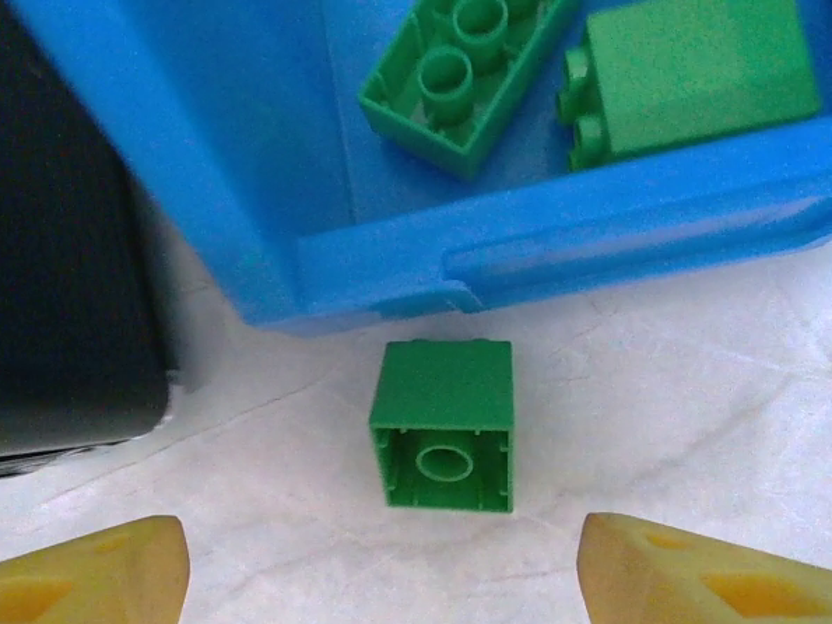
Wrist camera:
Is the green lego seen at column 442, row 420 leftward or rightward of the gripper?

right

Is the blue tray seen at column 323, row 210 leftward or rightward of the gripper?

left

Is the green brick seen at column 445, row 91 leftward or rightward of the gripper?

right

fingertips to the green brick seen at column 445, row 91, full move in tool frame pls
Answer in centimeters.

right by 1.7 centimeters, up by 6.7 centimeters and forward by 8.6 centimeters

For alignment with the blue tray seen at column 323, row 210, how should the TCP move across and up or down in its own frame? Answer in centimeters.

left by 1.3 centimeters and up by 4.3 centimeters

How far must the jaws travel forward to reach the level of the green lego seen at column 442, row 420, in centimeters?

around 3.2 centimeters

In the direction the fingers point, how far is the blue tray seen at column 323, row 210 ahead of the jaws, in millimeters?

around 59 millimeters

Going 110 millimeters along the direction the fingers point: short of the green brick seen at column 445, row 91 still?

no

